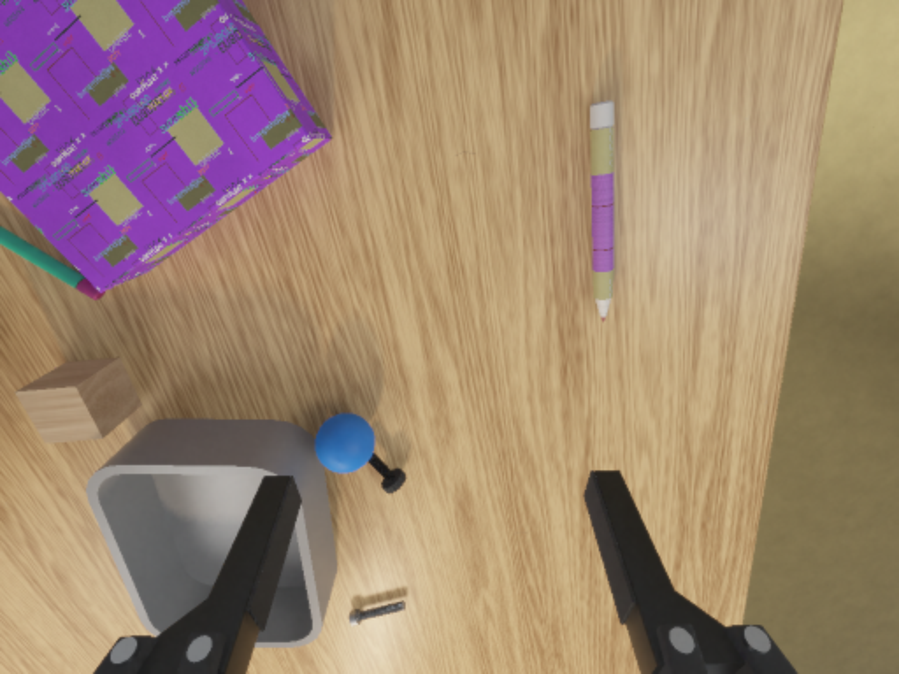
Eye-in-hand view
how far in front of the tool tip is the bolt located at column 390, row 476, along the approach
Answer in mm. ~121 millimeters.
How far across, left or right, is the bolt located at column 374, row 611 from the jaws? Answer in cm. 6.4 centimeters to the left.
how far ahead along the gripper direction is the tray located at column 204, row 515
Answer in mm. ~123 millimeters.
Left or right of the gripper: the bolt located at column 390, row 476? Left.
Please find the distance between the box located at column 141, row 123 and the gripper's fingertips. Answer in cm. ~20.9 centimeters.
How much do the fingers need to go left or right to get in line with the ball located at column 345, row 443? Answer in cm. 6.3 centimeters to the left.
